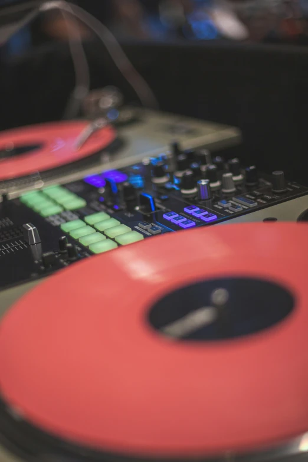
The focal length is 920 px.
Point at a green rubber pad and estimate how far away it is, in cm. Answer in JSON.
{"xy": [129, 238], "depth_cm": 81.8}
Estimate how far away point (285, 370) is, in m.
0.630
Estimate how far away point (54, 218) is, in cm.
89.3
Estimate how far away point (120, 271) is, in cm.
72.9
